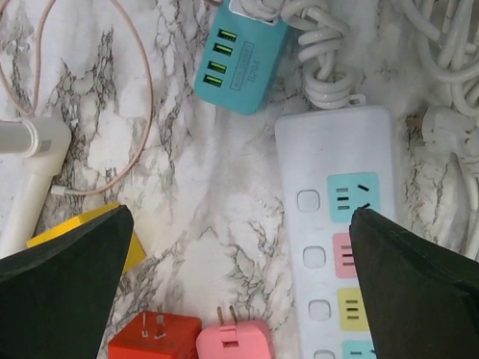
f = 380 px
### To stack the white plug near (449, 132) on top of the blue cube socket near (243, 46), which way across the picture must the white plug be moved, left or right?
Left.

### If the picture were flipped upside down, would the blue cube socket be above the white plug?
No.

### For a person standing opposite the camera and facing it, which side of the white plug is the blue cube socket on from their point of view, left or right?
Right.

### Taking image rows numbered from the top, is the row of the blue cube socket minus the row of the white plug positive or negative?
Negative.

